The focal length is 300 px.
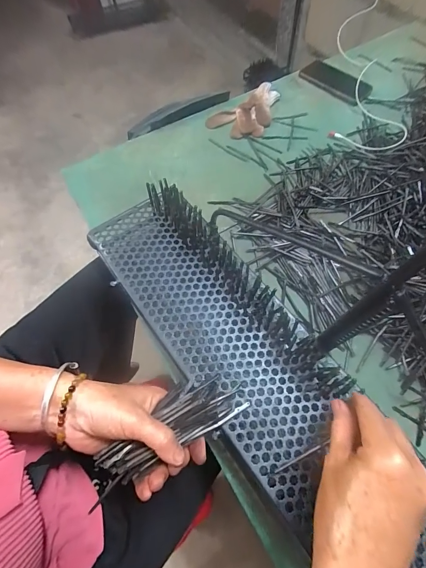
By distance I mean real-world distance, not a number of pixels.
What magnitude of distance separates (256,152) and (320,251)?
0.252 metres

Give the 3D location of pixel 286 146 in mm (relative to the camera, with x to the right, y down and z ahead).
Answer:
(151, -283, 587)

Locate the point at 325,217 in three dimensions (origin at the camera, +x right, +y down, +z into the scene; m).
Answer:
(0.201, -0.119, 0.511)

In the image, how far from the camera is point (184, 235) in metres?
0.405

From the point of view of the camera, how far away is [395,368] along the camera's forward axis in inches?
15.95

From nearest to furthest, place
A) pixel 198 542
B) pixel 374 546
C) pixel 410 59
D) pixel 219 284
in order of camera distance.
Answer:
pixel 374 546 < pixel 219 284 < pixel 410 59 < pixel 198 542

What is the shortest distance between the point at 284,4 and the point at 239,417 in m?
1.570

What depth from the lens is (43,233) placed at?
4.075ft

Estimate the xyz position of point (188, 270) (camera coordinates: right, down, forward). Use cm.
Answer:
(-3.1, -1.8, 38.7)

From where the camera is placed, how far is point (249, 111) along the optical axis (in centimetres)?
61.4

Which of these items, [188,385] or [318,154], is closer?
[188,385]

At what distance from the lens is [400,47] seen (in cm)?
70.1

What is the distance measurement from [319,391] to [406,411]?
16.0cm

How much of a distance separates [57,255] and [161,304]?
39.13 inches

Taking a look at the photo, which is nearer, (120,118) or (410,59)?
(410,59)

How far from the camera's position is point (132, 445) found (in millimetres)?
284

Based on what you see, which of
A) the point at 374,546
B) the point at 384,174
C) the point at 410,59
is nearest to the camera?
the point at 374,546

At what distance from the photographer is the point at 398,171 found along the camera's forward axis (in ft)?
1.702

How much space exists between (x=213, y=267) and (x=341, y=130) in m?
0.452

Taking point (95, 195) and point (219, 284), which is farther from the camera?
point (95, 195)

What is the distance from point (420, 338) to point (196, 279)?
0.304 metres

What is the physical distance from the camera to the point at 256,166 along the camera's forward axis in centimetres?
56.6

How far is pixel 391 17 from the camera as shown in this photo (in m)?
0.841
